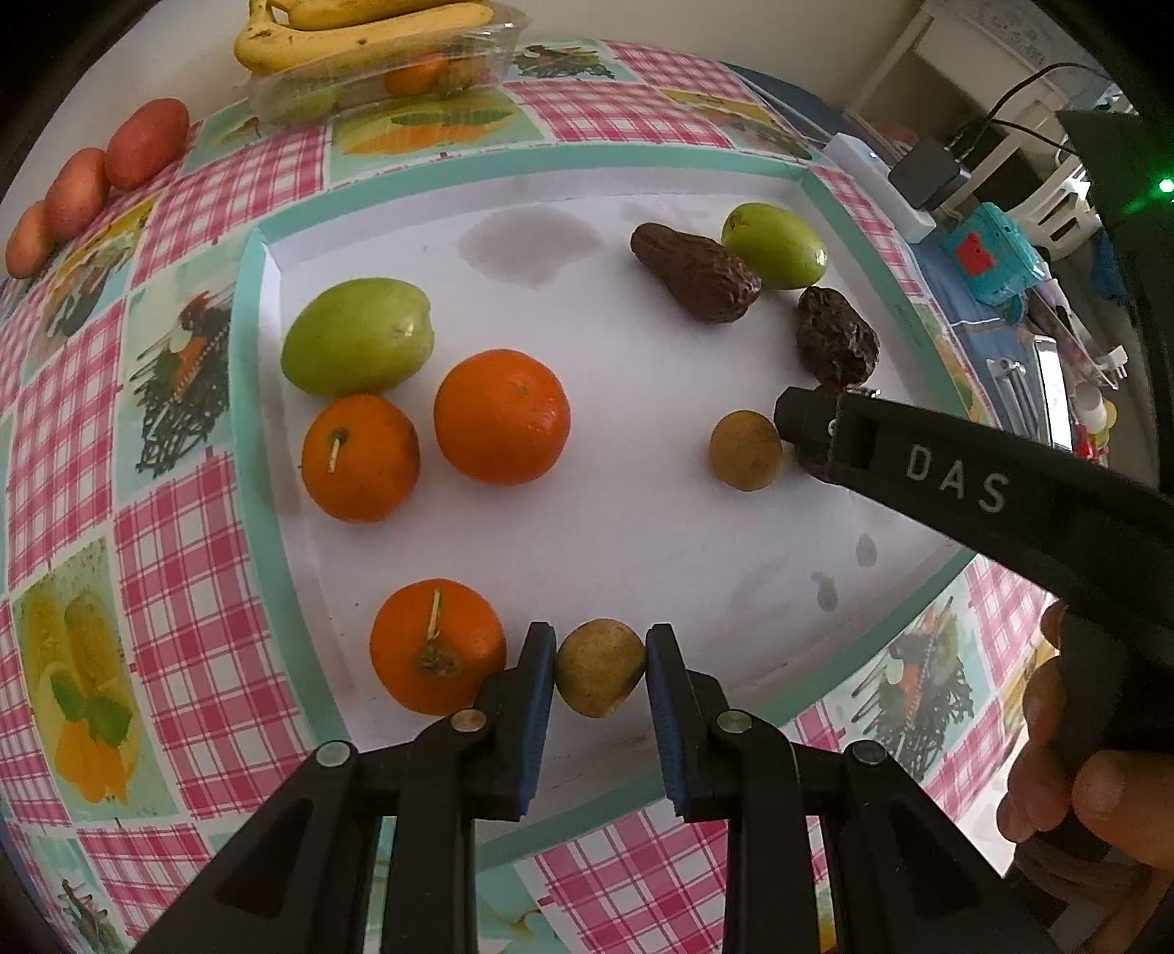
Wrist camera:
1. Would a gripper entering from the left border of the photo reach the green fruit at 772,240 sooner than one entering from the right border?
No.
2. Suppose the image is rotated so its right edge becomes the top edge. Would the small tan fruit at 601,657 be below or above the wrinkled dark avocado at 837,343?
Below.
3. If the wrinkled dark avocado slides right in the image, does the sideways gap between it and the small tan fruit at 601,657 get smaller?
No.
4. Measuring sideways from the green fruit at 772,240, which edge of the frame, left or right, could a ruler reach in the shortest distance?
Right.
